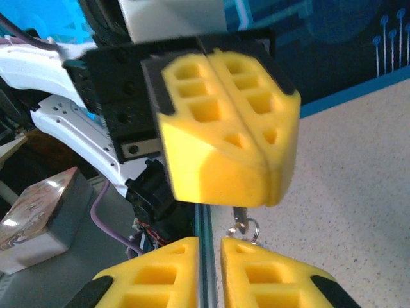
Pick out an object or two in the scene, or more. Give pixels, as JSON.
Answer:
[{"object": "small silvery ring", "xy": [257, 229]}]

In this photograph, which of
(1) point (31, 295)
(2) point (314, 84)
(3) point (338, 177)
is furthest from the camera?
(2) point (314, 84)

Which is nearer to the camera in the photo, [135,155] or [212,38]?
[212,38]

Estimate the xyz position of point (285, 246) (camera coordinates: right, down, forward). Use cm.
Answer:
(12.0, 13.6, 37.6)

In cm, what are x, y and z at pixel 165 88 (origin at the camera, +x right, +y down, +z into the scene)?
(-1.5, -2.4, 8.9)

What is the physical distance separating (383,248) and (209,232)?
0.262m

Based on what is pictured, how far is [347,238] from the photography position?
0.350 m

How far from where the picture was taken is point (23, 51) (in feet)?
1.033

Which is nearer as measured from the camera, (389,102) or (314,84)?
(389,102)

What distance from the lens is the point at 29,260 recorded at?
1.816ft

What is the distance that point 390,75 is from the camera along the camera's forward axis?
0.645 meters

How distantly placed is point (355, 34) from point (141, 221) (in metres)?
0.653

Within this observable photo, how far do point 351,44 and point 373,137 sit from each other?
0.281 m

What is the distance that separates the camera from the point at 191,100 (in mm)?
85

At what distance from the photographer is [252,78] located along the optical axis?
9.5cm

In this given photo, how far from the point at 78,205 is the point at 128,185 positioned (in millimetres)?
352

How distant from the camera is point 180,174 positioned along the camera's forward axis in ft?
0.276

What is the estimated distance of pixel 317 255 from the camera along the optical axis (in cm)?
34.6
